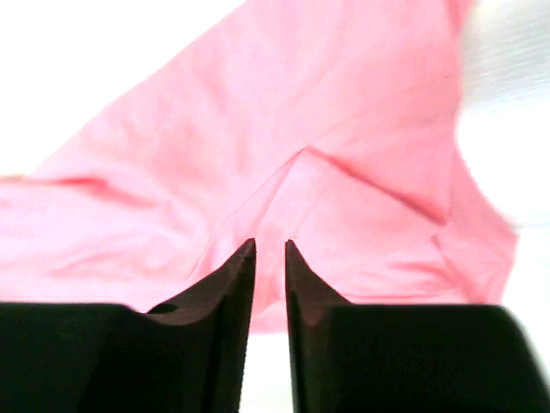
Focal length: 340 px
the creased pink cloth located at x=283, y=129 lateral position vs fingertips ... 0.6 centimeters to the right.
